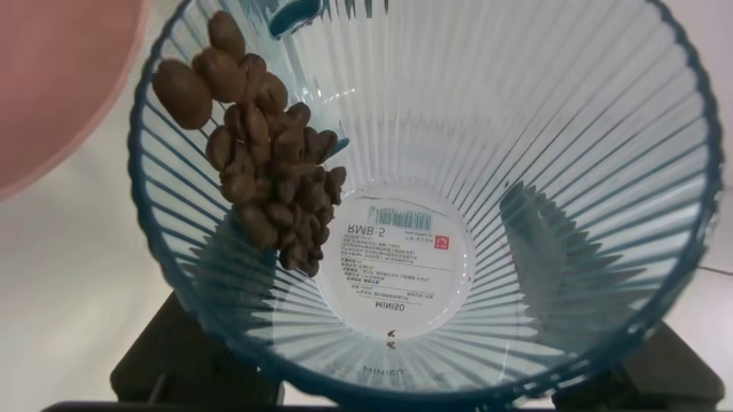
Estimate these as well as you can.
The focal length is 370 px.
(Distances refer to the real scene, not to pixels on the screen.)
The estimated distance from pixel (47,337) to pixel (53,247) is 48 mm.
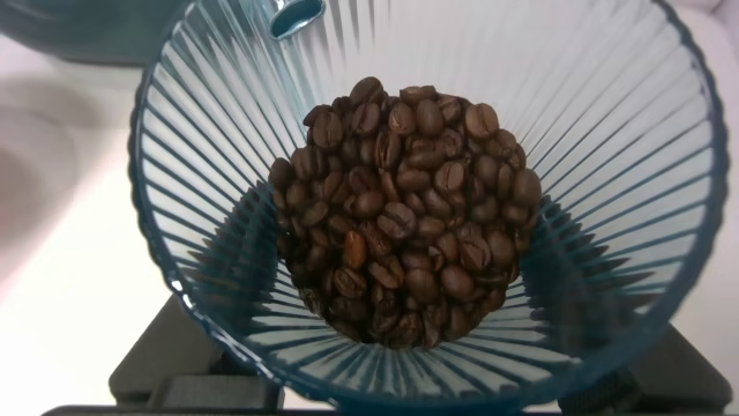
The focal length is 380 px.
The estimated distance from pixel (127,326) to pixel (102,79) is 193 mm.
